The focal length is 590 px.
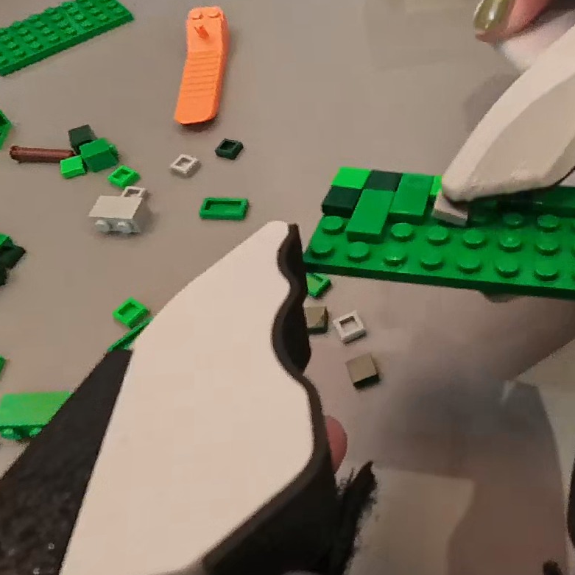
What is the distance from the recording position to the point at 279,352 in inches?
3.68

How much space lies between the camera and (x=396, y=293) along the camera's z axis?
0.193 m

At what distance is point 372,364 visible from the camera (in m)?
0.177

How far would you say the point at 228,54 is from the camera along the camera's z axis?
28.9 centimetres

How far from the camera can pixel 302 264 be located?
0.414 ft

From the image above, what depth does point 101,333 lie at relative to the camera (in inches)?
8.38

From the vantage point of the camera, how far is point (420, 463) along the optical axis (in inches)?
6.34
